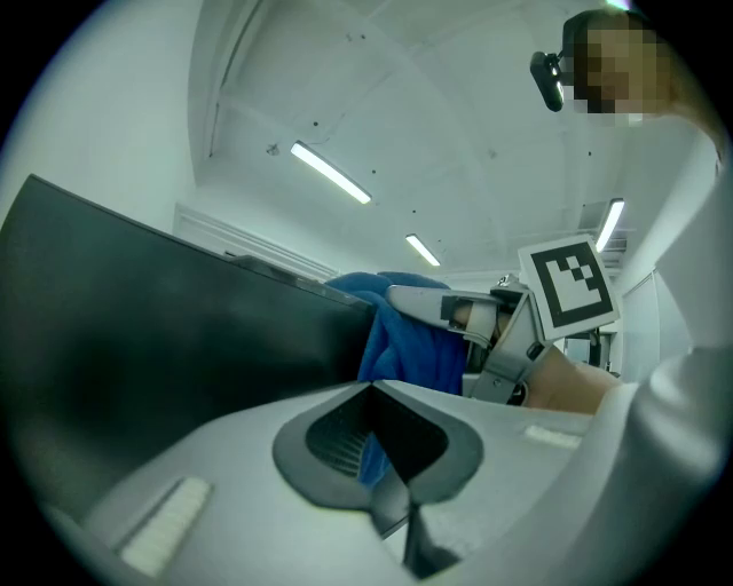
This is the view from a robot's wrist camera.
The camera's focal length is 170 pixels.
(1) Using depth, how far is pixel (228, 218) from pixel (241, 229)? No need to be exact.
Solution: My estimate is 40 cm.
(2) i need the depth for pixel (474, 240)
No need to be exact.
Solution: Pixel (474, 240) sits about 312 cm away.
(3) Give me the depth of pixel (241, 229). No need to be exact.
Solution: The camera is 209 cm from pixel (241, 229).
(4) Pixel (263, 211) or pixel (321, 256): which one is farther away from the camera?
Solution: That would be pixel (321, 256).
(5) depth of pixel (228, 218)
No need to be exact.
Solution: It's about 212 cm away.
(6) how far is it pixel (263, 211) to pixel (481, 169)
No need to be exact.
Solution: Straight line: 336 cm.
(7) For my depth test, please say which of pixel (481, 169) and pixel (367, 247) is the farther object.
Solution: Pixel (367, 247) is deeper.
